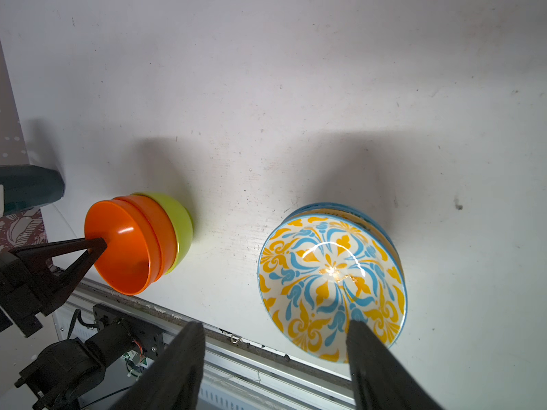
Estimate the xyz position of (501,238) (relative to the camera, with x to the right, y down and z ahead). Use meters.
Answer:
(0.210, 0.029, 0.211)

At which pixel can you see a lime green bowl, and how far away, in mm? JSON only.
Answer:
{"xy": [180, 227], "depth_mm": 301}

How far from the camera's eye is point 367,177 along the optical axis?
243 millimetres

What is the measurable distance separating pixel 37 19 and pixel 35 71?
0.267 feet

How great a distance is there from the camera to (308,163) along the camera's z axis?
0.264 metres

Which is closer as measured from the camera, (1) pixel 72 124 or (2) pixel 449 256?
(2) pixel 449 256

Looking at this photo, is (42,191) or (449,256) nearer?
(449,256)

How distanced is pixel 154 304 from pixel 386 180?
44.6 centimetres

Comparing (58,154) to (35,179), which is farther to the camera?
(58,154)

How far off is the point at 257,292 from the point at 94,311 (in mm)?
413

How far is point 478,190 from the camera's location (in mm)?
209

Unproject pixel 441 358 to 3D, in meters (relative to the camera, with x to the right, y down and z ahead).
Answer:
(0.186, 0.158, 0.255)

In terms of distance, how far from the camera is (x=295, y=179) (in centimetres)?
27.5

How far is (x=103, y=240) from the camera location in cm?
29.7

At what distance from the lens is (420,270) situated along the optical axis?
0.798 feet

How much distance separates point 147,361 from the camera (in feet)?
1.542

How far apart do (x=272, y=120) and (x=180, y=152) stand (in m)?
0.149

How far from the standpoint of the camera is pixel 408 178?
0.229 meters
